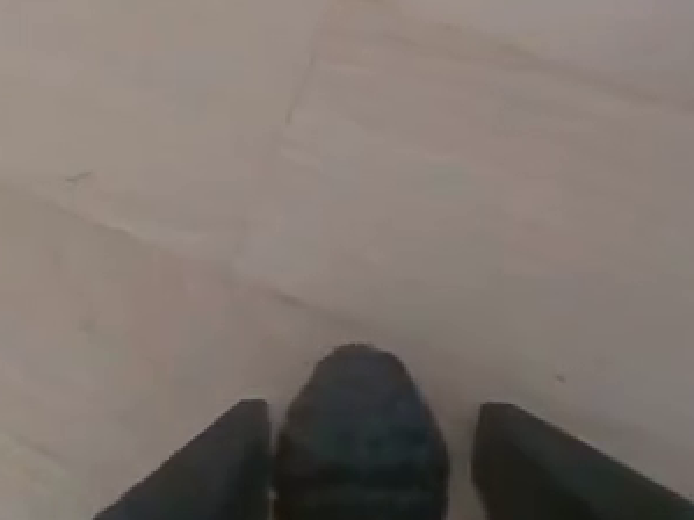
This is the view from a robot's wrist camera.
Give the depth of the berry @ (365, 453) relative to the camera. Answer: 8.9 cm.
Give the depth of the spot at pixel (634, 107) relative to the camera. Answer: 11.2 cm.
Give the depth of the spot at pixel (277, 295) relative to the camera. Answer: 10.9 cm.
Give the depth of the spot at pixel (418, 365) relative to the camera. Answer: 10.7 cm.
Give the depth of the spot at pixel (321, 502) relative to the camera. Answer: 9.0 cm.
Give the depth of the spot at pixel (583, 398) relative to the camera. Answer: 10.5 cm.
